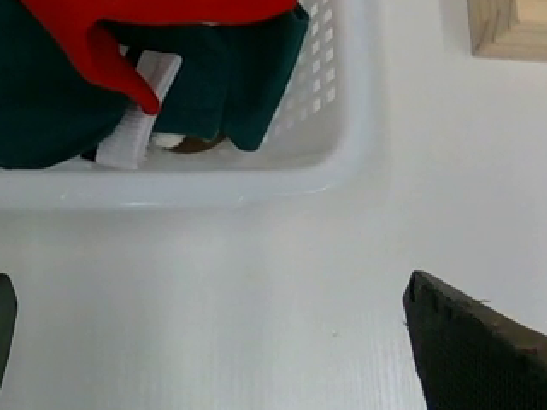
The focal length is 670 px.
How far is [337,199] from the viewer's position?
41.0cm

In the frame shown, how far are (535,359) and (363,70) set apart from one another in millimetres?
235

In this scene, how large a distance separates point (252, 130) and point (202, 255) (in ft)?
0.253

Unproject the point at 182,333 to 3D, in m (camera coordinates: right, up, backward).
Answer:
(-0.052, -0.072, -0.372)

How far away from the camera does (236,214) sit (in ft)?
1.291

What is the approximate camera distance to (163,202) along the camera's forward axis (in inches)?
11.13

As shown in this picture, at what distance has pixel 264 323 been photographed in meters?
0.383

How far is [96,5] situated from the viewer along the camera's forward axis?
10.17 inches

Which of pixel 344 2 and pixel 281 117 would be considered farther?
pixel 281 117

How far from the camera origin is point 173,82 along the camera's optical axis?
0.371 meters

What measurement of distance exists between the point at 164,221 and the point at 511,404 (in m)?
0.301

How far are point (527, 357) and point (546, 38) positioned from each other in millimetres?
375

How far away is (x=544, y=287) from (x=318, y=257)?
0.142 m

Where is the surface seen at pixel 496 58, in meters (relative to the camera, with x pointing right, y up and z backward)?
(0.145, 0.096, -0.454)

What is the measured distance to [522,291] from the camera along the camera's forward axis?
42.2 centimetres

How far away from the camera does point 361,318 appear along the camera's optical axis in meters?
0.396

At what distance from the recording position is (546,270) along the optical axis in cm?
42.9

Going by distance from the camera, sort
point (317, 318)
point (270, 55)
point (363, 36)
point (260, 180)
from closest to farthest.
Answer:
1. point (260, 180)
2. point (363, 36)
3. point (270, 55)
4. point (317, 318)

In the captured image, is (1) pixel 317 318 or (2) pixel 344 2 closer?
(2) pixel 344 2

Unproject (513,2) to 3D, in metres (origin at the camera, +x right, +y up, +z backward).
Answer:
(0.140, 0.119, -0.408)

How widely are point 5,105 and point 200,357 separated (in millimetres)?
171

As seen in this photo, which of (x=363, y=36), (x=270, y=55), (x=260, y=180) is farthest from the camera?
(x=270, y=55)

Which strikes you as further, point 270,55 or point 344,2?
point 270,55
